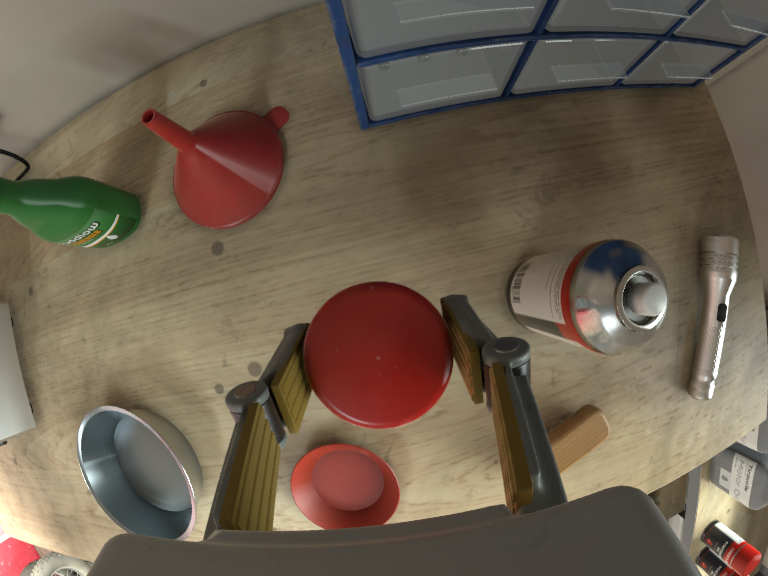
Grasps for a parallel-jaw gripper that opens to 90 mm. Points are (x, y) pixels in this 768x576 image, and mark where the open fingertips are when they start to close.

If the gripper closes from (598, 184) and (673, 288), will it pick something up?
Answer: No

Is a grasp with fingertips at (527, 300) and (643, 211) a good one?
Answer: No

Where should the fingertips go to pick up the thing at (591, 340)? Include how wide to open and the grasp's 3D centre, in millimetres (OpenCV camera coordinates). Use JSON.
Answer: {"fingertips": [[555, 346], [666, 251]], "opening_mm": 88, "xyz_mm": [123, 4, 171]}

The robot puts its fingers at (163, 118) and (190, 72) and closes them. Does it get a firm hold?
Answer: No

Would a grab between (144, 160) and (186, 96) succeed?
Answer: Yes

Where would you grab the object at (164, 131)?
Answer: [[166, 155], [188, 114]]

